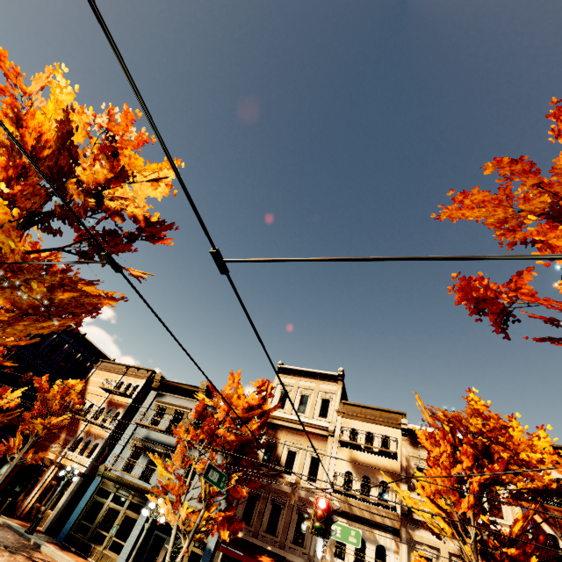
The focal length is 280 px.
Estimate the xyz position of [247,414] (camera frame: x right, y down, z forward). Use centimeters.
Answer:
(-202, 796, 1681)

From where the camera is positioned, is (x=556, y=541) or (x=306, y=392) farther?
(x=306, y=392)

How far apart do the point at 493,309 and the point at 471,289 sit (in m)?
0.45

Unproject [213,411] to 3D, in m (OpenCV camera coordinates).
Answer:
(-4.20, 8.15, 17.56)

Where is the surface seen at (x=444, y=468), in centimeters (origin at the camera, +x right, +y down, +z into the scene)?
(658, 753, 1129)

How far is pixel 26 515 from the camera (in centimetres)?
1983

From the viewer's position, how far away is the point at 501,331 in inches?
182

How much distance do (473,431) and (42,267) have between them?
51.2 ft

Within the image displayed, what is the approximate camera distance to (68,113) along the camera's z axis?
5129mm

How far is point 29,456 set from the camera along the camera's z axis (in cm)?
1997

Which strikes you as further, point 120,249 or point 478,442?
point 478,442

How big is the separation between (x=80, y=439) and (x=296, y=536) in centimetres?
1922

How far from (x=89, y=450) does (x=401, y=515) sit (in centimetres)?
2277

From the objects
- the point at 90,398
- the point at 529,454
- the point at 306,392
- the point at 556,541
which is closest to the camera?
the point at 529,454

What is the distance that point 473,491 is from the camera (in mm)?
10250

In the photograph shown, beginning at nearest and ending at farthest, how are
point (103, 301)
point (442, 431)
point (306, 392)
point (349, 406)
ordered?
point (103, 301) < point (442, 431) < point (349, 406) < point (306, 392)

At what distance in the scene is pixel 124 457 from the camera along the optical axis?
764 inches

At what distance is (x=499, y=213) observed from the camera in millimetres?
5637

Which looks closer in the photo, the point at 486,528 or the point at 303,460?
the point at 486,528

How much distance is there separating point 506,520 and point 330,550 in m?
8.73

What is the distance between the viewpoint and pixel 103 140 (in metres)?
6.20

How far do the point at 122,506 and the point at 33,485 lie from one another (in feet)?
29.5

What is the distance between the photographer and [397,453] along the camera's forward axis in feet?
52.1
